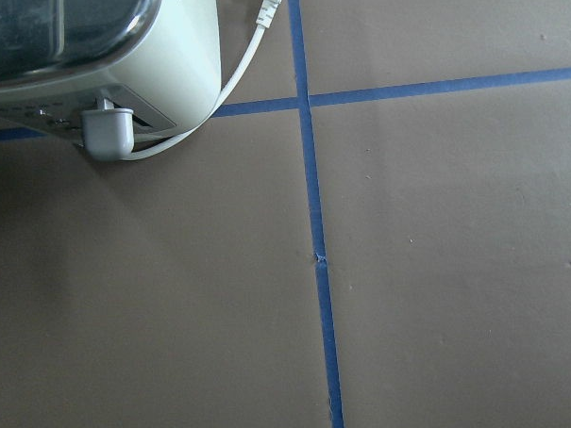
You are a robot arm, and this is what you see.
(1) How far is the surface at (136,280) from me, looking through this camera? In cm, please. Answer in JSON.
Solution: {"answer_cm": 36.9}
(2) How far is the surface at (440,323) from me, looking through this camera? In cm, please. Answer in JSON.
Solution: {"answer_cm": 36.2}
(3) How far is the surface at (344,75) from me, looking through this camera? In cm, please. Answer in JSON.
Solution: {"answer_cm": 36.8}
(4) How far is the surface at (378,361) from me, looking through this camera? In cm, please. Answer in JSON.
Solution: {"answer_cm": 36.3}
(5) How far is the surface at (338,180) from me, looking through this camera? In cm, please. Answer in JSON.
Solution: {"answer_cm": 36.6}
(6) How far is the surface at (555,288) from me, looking through this camera? In cm, please. Answer in JSON.
Solution: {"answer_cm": 36.0}
(7) If I'm looking through this camera, how far away is the surface at (240,397)? In cm, please. Answer in JSON.
Solution: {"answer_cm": 36.5}
(8) Please determine how far apart the surface at (338,180) and the surface at (378,361) are. In cm, please. Answer in JSON.
Solution: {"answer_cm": 15.4}
